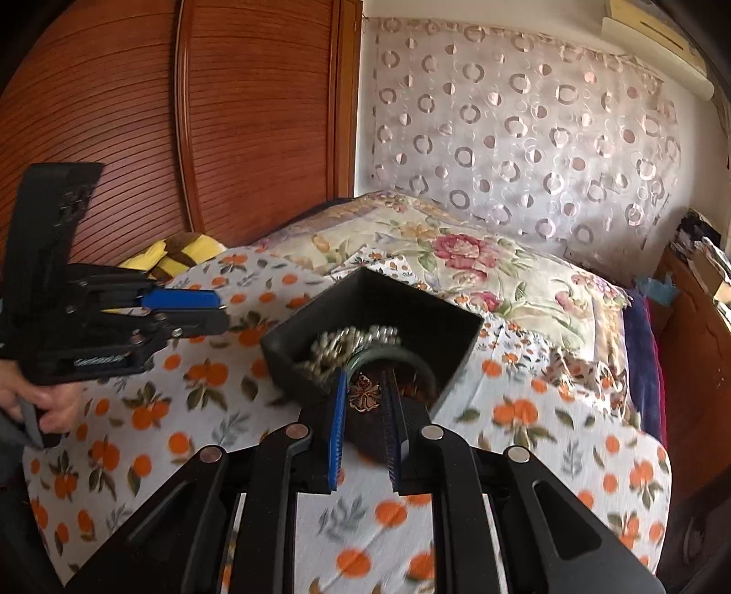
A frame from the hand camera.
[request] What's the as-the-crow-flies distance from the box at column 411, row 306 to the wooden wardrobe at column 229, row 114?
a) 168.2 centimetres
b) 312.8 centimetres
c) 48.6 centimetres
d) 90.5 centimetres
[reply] d
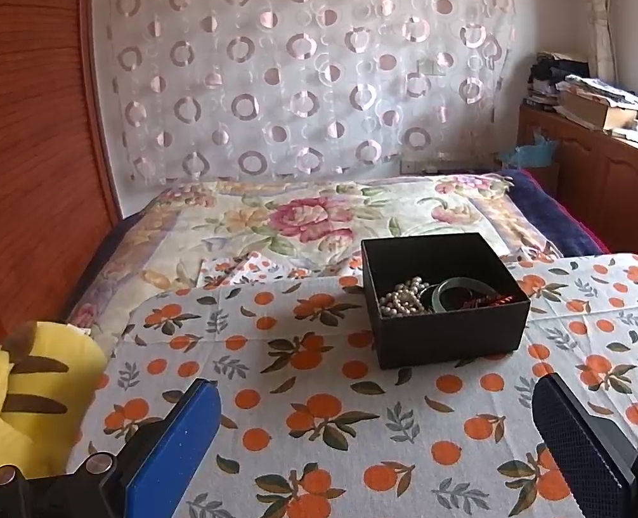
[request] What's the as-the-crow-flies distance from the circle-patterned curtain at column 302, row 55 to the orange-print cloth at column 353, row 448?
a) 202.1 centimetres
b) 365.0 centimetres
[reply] a
